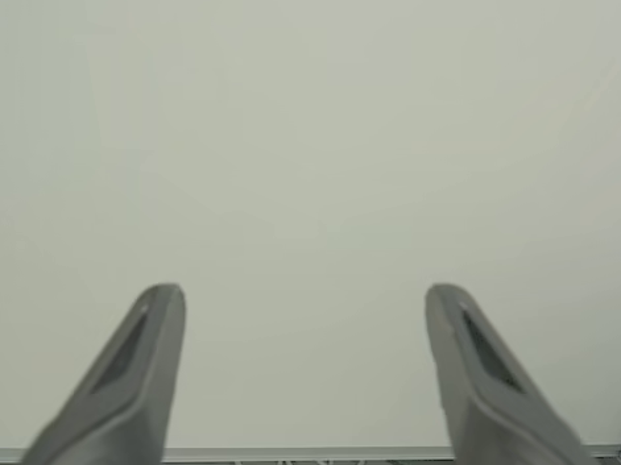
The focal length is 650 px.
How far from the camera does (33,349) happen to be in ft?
2.209

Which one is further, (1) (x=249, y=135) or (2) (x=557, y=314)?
(2) (x=557, y=314)

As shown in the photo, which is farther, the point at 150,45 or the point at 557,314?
the point at 557,314

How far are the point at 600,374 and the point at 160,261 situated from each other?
0.552 meters

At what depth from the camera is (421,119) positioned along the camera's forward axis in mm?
641

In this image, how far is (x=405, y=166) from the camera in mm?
657

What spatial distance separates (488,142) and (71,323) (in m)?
0.464

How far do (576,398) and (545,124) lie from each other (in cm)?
36.3

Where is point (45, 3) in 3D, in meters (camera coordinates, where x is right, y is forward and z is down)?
(-0.226, 0.560, -0.195)

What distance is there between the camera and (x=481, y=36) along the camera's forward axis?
2.033 feet

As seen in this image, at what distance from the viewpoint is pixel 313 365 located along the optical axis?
2.391 feet

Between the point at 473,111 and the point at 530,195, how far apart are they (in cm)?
11.7

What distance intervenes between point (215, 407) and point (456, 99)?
1.392 feet

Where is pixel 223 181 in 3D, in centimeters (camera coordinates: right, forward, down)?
(-8.5, 63.6, -5.1)

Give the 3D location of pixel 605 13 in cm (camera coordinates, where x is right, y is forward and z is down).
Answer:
(28.6, 62.9, -21.3)

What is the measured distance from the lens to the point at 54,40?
570 millimetres

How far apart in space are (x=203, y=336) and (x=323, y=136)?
248 mm

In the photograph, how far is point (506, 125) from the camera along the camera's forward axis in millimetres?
656

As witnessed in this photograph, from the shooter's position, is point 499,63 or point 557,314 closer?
point 499,63

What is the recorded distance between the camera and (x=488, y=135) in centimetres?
65.7

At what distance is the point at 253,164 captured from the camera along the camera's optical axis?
635 millimetres
